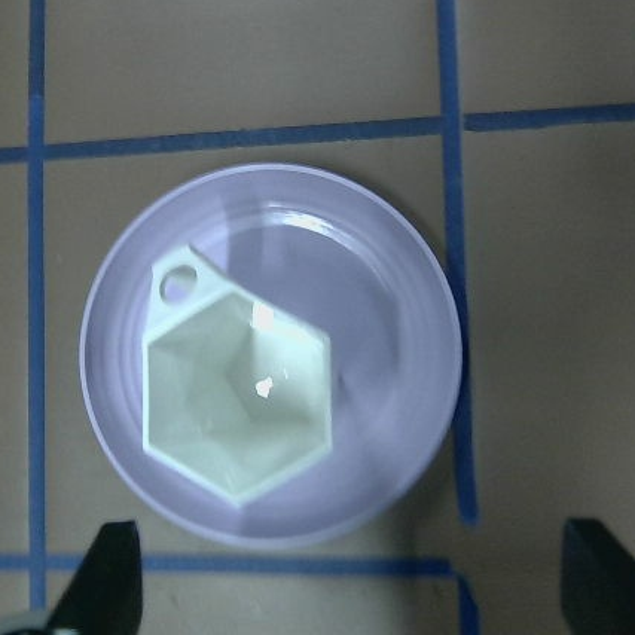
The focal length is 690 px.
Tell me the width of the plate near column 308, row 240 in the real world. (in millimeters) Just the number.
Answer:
203
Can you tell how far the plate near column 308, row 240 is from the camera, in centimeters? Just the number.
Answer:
37.7
